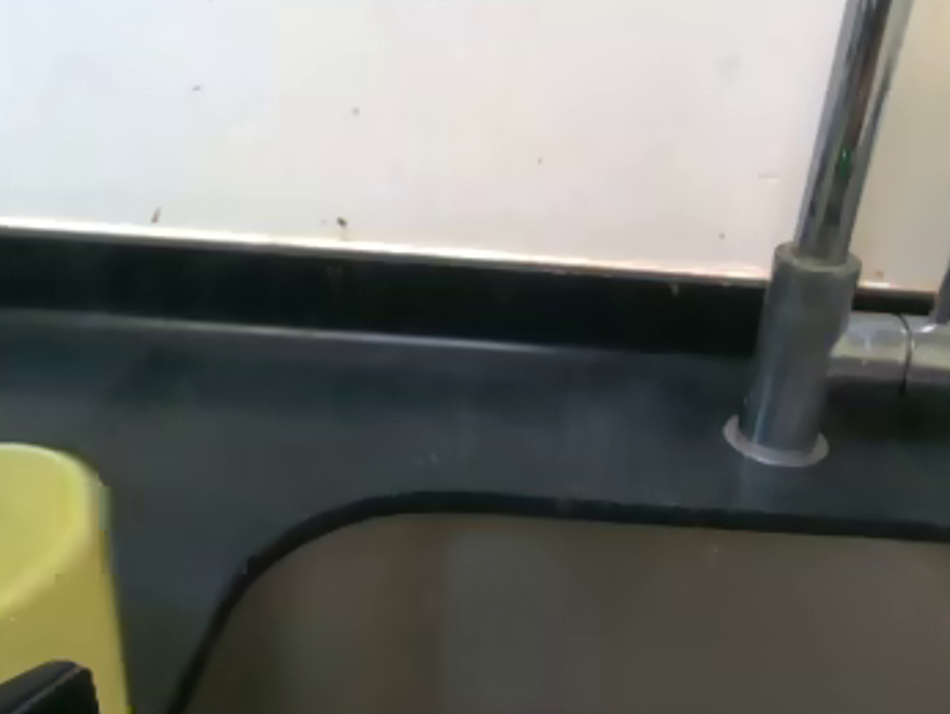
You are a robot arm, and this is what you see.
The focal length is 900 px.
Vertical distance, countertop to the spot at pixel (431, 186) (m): 0.08
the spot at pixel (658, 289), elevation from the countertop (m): 0.04
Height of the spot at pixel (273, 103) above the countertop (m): 0.11
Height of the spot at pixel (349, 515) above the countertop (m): 0.00
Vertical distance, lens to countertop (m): 0.23
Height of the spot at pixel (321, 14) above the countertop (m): 0.16
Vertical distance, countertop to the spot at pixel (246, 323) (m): 0.00
